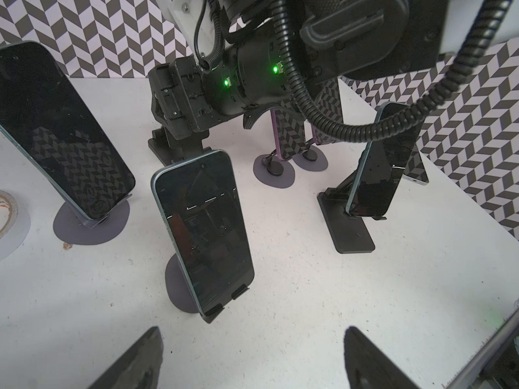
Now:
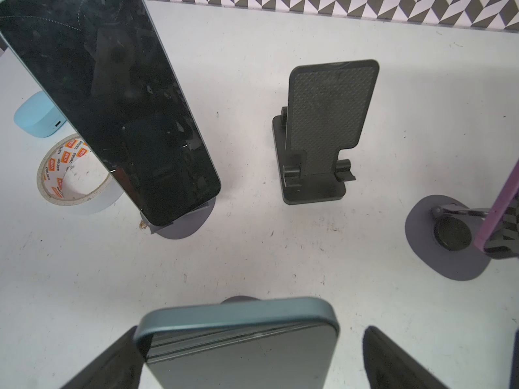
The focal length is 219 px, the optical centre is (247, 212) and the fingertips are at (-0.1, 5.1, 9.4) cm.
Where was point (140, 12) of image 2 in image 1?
[62, 74]
